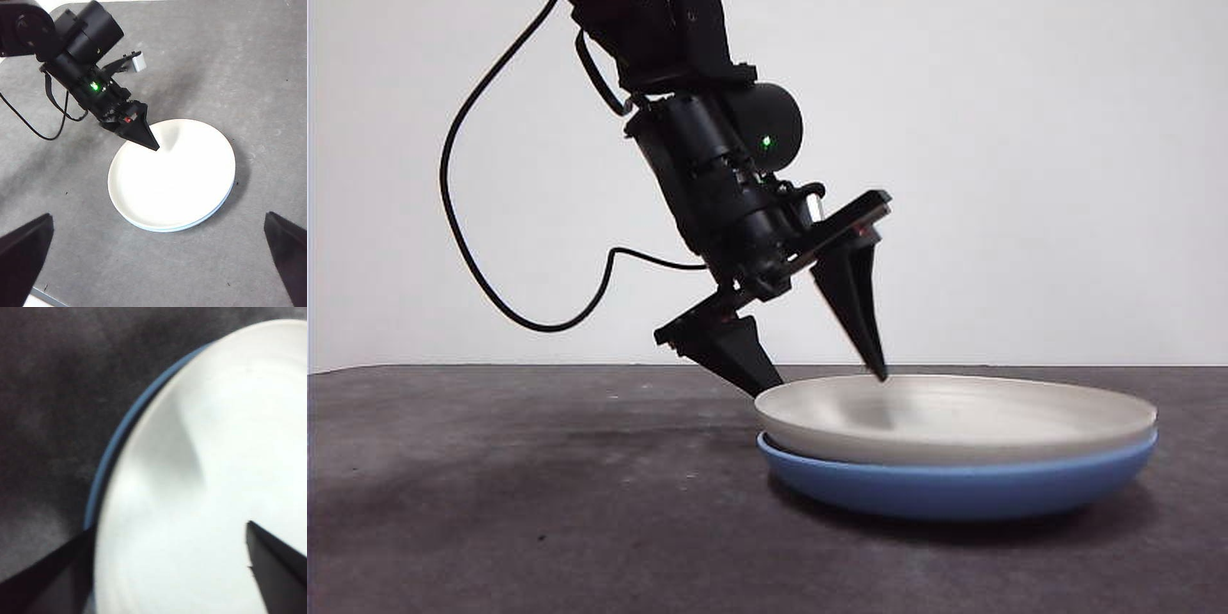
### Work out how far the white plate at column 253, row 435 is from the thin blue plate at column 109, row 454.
9.1 cm

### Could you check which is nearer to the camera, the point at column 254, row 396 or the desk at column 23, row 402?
the desk at column 23, row 402

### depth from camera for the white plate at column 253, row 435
17.7 cm

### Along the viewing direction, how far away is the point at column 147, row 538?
15.5 cm

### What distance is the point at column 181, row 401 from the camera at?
14.7 cm

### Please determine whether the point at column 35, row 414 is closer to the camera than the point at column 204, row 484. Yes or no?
yes

